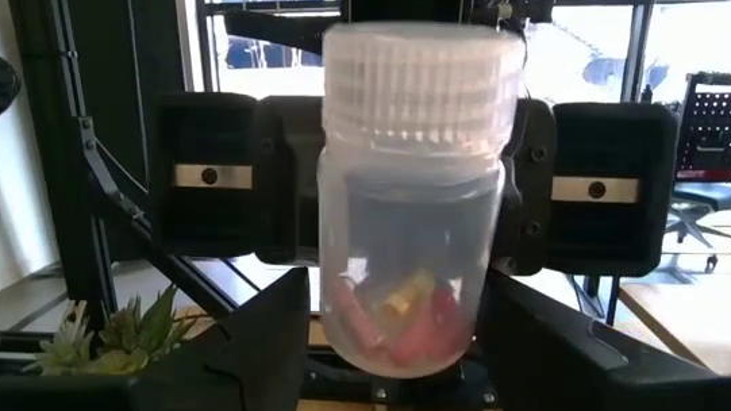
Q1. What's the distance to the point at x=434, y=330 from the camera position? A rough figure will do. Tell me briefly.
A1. Looks like 89 millimetres.

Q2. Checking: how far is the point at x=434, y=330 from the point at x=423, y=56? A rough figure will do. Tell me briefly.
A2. That's roughly 53 millimetres.

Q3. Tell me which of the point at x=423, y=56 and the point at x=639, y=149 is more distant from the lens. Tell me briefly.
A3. I'd go with the point at x=639, y=149.

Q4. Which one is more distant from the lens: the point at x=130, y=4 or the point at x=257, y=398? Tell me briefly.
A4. The point at x=130, y=4.

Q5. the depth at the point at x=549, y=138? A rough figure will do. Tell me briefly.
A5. 151 millimetres or so.

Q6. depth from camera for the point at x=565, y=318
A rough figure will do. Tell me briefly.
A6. 77 millimetres.

